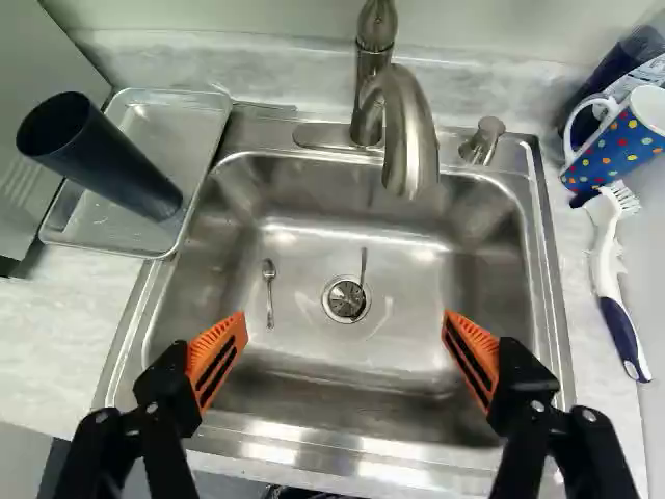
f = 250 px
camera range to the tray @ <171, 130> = 462 mm
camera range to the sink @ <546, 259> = 376 mm
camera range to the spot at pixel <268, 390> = 435 mm
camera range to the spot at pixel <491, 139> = 385 mm
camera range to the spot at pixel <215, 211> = 458 mm
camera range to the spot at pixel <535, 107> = 422 mm
